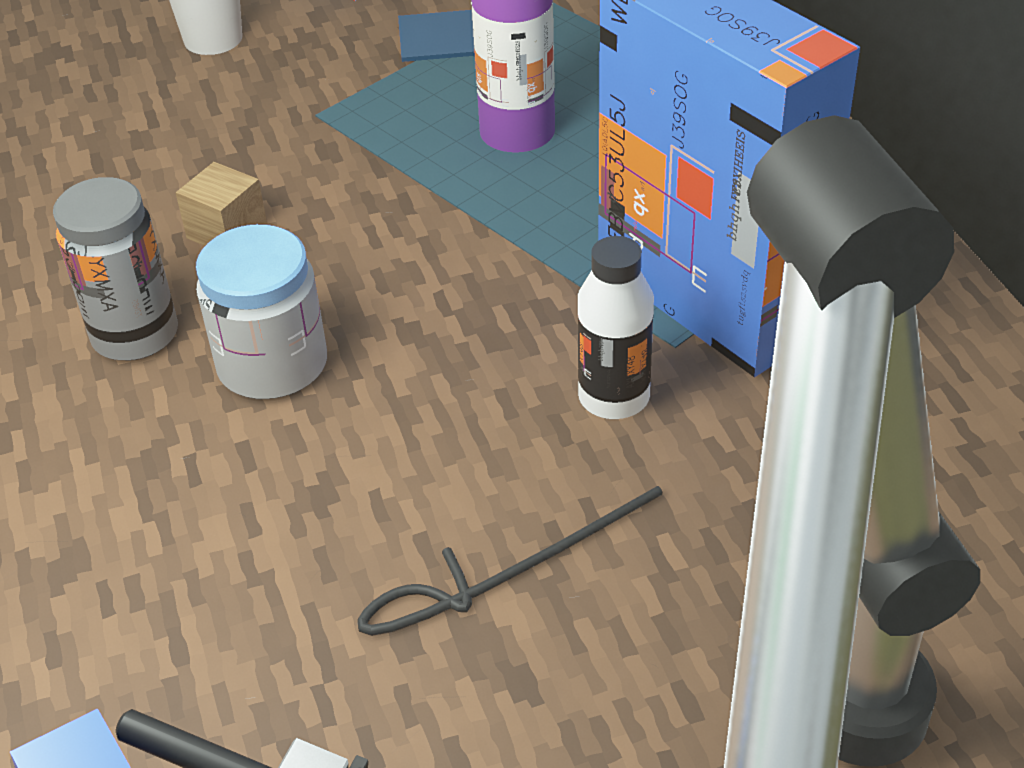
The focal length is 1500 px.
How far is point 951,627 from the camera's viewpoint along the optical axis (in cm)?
83.9

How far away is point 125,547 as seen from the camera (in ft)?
2.96

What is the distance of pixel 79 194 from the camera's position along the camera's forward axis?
958 millimetres

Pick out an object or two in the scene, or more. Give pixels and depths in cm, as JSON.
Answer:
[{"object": "box", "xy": [704, 150], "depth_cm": 90.7}]

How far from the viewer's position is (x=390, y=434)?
960 mm

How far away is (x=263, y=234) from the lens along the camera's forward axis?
0.96m

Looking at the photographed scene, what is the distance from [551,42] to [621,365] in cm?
31.3

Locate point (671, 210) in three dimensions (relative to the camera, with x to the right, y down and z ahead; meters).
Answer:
(0.103, -0.112, 0.964)

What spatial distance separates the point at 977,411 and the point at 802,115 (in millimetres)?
241

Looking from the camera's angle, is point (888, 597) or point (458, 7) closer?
point (888, 597)

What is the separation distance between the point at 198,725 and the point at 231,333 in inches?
9.93

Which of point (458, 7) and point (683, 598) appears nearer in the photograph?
point (683, 598)

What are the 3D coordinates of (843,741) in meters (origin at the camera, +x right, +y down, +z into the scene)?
(0.170, 0.183, 0.766)

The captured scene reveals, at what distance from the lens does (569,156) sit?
1.16m

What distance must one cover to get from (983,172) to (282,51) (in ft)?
2.52

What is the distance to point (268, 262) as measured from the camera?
0.94m

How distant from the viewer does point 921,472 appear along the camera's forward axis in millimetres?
632

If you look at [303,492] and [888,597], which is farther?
[303,492]
